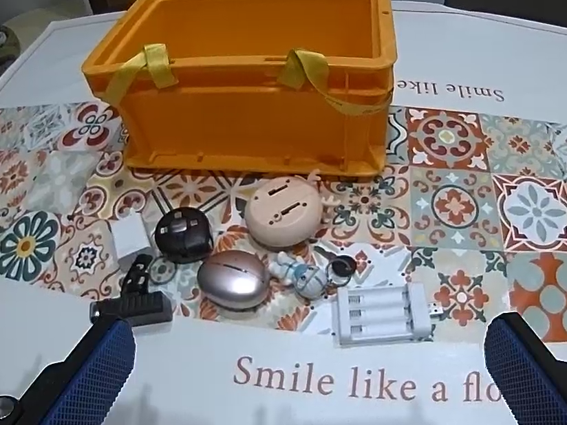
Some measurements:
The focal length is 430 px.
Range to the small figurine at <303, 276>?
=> 34.5 cm.
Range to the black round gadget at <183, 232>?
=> 37.4 cm.
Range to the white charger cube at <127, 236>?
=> 37.8 cm.
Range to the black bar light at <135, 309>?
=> 32.7 cm.
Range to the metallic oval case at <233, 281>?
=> 34.0 cm.
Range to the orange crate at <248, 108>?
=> 37.7 cm.
